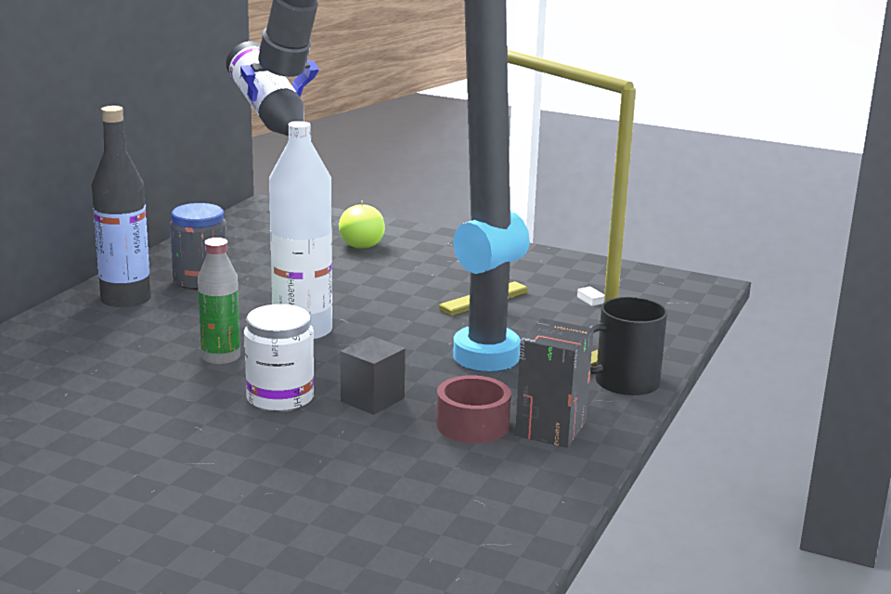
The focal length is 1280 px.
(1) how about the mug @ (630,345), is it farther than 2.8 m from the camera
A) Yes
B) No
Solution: B
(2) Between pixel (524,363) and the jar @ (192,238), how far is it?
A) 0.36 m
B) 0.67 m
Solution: B
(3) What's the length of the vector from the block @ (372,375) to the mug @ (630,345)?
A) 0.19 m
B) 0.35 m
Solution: B
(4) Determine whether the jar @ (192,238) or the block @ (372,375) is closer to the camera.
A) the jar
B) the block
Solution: B
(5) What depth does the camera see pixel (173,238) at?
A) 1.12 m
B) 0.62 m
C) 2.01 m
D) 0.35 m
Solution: C
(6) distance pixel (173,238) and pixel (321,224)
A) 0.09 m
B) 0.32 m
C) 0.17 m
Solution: B
